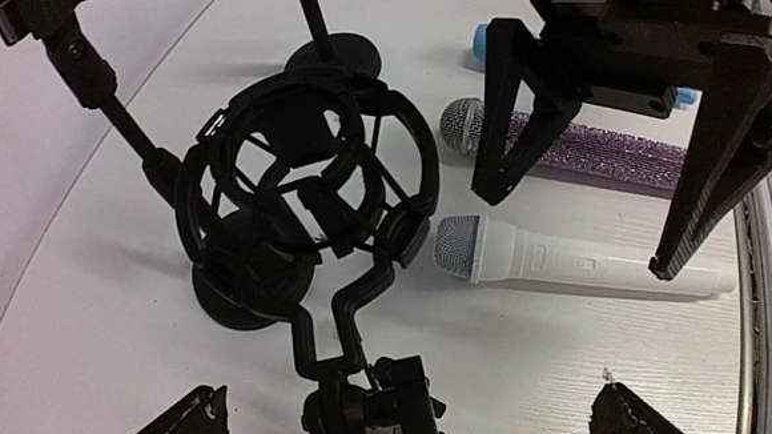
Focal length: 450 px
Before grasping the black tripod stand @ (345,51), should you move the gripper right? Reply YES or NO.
NO
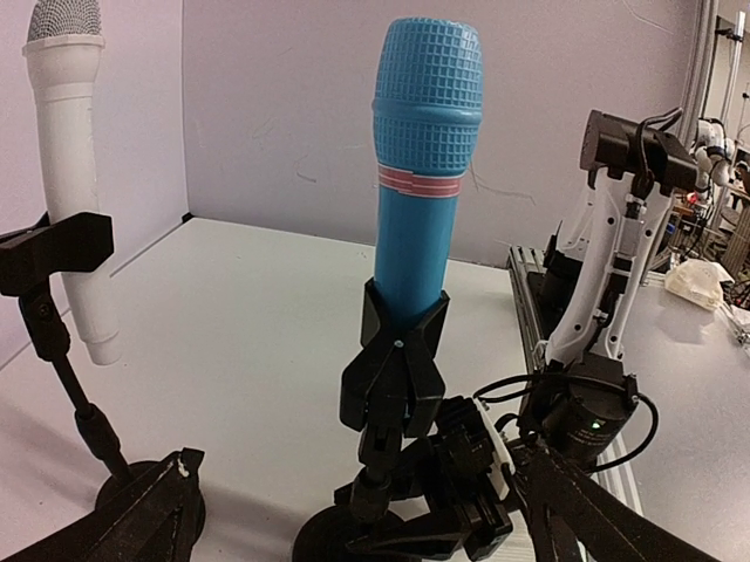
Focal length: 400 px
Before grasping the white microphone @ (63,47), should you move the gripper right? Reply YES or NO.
NO
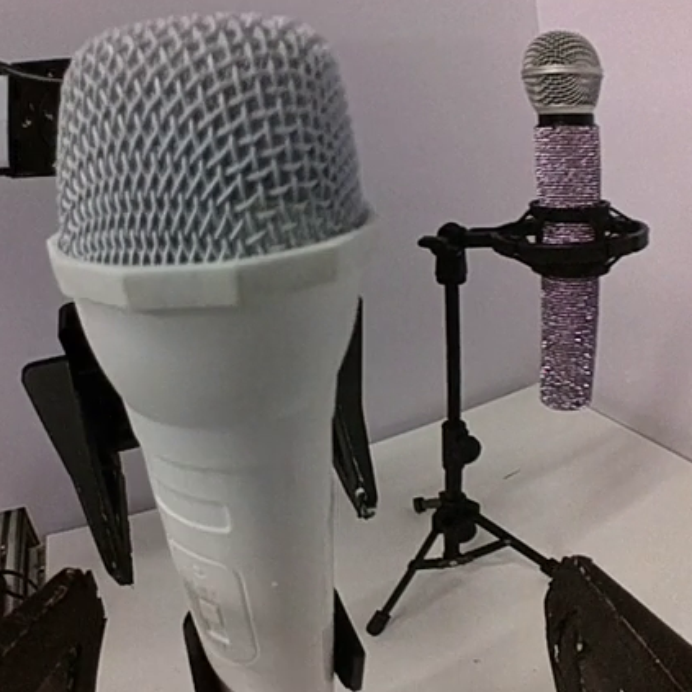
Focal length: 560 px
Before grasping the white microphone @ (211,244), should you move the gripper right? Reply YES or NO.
NO
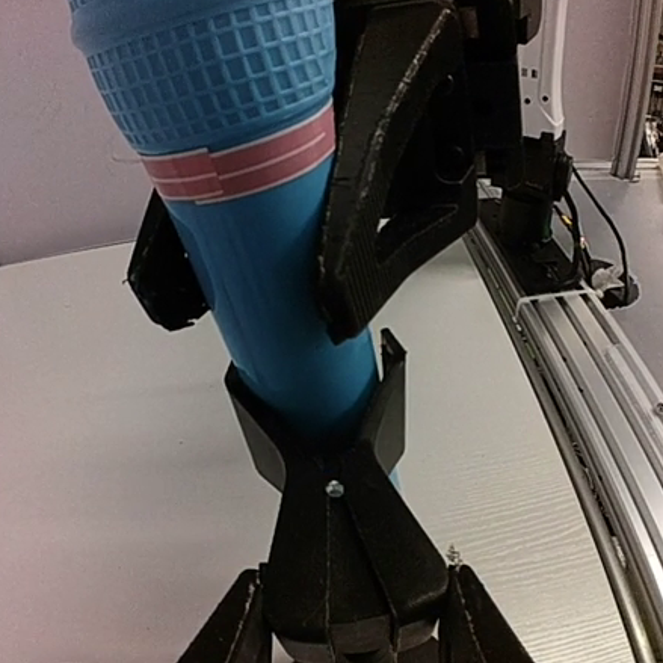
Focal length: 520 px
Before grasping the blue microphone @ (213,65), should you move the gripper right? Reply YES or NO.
NO
